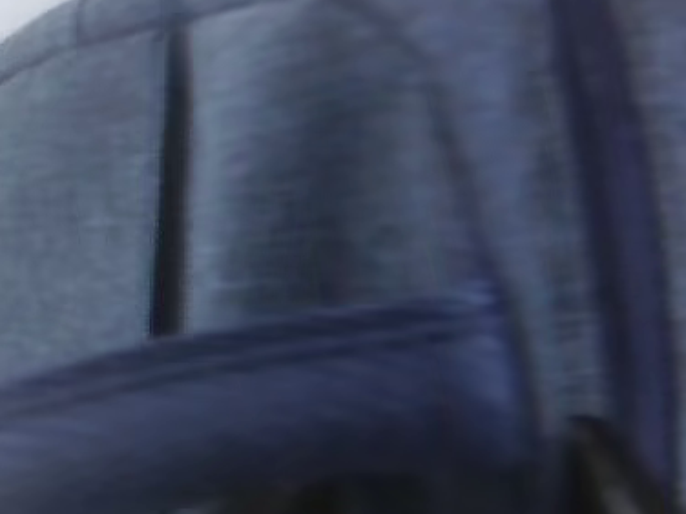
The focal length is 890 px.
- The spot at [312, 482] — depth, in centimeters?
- That's 9.6 cm.
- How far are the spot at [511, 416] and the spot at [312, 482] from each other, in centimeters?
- About 2.3 cm.
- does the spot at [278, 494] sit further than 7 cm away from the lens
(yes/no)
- Yes
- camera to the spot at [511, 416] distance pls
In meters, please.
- The spot at [511, 416] sits about 0.099 m away.
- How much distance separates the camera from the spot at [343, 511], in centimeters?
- Approximately 9.8 cm.
